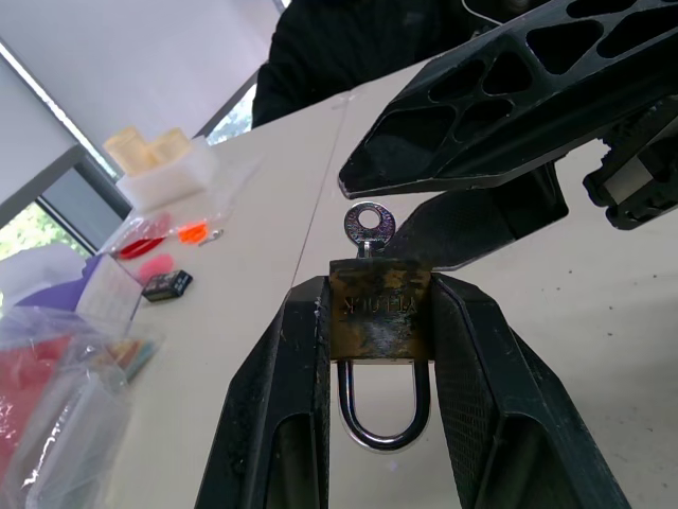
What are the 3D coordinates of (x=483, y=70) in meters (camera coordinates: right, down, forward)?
(0.026, -0.034, 0.075)

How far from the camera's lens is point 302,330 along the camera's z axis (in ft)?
0.233

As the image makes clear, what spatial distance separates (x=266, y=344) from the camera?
0.239 ft

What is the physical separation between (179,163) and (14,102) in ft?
1.411

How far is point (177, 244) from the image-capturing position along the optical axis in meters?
0.492

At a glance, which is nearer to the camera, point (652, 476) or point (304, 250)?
point (652, 476)

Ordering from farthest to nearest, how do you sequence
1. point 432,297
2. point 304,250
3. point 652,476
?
1. point 304,250
2. point 652,476
3. point 432,297

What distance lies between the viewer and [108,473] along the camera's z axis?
0.877ft

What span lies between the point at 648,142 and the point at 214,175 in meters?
0.598

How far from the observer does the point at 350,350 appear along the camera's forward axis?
0.095m

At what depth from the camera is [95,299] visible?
0.354 metres

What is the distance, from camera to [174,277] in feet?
1.287

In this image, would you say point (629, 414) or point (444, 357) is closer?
point (444, 357)

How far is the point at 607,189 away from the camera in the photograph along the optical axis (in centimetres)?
10.3

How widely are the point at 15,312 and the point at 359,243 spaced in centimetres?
32.4

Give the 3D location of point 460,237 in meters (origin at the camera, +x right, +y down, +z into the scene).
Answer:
(0.032, -0.005, 0.113)

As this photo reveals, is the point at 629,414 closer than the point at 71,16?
Yes

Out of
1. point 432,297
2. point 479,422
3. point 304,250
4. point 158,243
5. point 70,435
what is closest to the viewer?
point 479,422

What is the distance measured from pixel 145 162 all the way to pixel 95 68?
455 mm

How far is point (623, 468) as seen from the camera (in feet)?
0.532

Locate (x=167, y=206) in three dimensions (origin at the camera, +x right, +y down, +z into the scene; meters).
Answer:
(-0.244, -0.071, 0.591)

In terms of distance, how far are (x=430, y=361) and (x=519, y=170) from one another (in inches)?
1.76
